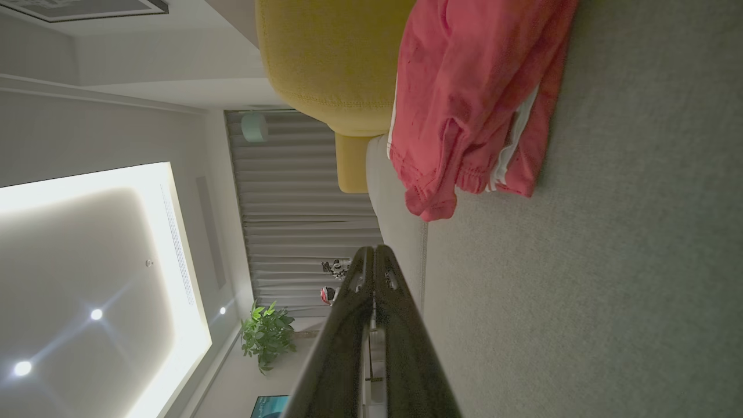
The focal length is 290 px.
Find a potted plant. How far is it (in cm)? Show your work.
Position in the image: (267, 334)
Edge pixels: (243, 352), (288, 316)
Apparent span = √((288 − 243)² + (352 − 316)²) = 58 px
Real span ≈ 68.1 cm
Depth = focal length × real span / apparent span = 290 × 68.1 / 58 = 340.5 cm
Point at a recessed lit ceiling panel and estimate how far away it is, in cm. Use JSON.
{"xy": [98, 249], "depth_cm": 202.7}
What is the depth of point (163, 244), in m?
2.693
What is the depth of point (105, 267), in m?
2.088
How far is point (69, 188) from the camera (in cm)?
181.3
